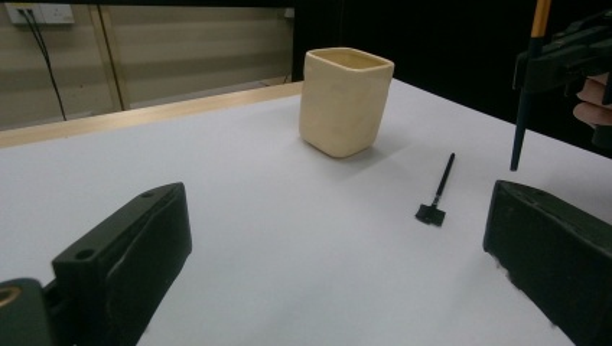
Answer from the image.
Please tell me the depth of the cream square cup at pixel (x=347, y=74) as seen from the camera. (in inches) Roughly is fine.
around 12 inches
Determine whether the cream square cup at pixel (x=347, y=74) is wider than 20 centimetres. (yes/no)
no
